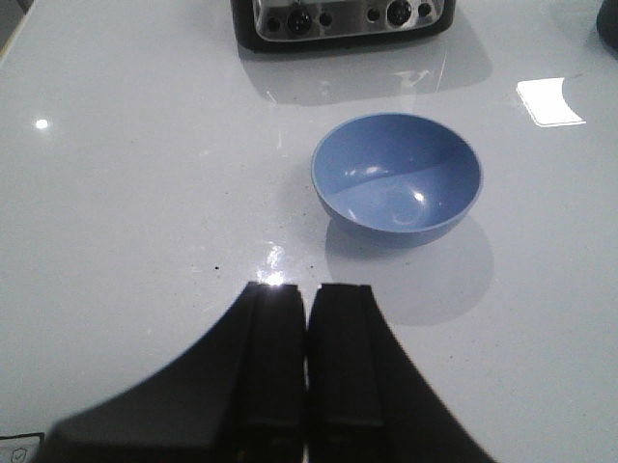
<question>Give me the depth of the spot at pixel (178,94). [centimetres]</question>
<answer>54.7 centimeters</answer>
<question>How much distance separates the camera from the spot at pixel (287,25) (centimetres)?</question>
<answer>54.4 centimeters</answer>
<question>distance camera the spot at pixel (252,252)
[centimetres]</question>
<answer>39.9 centimeters</answer>
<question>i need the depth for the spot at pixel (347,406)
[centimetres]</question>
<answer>7.4 centimeters</answer>
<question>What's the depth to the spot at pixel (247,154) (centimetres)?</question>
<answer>47.6 centimeters</answer>
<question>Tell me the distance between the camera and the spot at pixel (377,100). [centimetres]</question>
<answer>52.1 centimeters</answer>
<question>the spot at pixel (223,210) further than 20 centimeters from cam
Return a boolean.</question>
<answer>true</answer>
